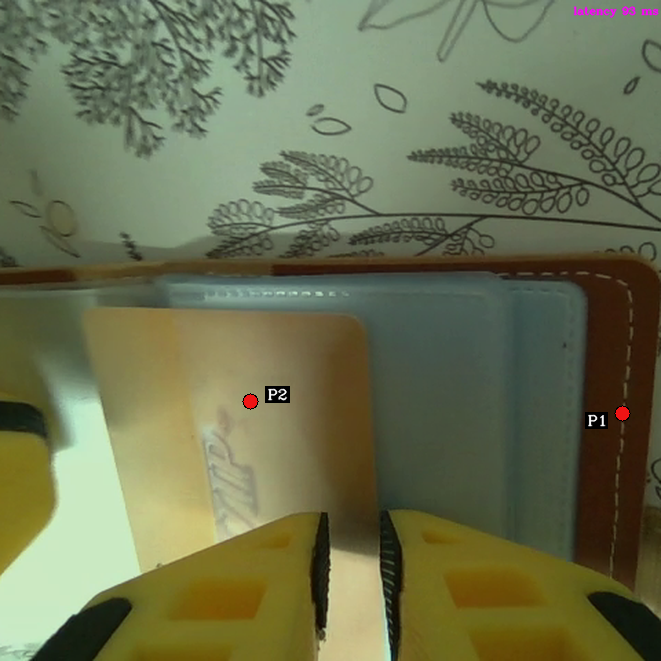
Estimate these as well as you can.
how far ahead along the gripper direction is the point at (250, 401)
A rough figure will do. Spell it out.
eight millimetres
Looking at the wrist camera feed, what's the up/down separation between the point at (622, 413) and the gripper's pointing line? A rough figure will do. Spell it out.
up twenty-seven millimetres
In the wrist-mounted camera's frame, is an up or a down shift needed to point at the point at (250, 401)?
up
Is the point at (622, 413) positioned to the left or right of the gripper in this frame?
right
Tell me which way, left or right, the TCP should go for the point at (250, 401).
left
